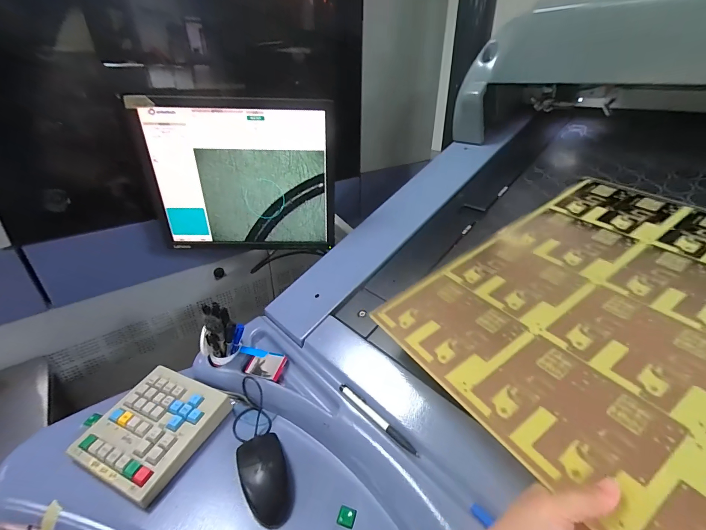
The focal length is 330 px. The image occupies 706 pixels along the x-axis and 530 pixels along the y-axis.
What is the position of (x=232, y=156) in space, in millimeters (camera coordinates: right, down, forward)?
(-240, -216, 665)

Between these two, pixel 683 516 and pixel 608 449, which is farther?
pixel 608 449

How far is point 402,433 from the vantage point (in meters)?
0.416

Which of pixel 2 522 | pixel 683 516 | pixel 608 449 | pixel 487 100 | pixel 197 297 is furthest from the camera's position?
pixel 197 297

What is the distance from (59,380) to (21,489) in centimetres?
38.5

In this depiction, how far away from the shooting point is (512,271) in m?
0.474

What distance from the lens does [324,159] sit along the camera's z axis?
0.668 metres

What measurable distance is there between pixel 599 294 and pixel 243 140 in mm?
639

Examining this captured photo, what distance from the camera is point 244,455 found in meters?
0.448

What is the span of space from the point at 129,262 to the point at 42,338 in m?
0.286

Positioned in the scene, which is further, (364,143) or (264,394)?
(364,143)

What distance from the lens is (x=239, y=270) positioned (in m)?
1.064

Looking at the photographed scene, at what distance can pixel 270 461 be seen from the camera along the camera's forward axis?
430 millimetres

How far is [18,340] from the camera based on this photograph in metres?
0.762

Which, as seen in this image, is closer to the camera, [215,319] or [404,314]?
[404,314]

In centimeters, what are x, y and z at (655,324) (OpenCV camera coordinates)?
(33.6, 6.6, 37.0)

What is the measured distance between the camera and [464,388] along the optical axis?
1.167 ft

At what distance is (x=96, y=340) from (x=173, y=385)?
504 mm

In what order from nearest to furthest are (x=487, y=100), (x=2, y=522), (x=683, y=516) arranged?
(x=683, y=516)
(x=2, y=522)
(x=487, y=100)

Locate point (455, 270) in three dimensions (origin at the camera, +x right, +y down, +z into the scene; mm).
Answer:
(153, 9, 498)

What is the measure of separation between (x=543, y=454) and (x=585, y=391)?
0.080 metres

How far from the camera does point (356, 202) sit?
1159 millimetres

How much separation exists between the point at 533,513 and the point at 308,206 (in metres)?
0.610
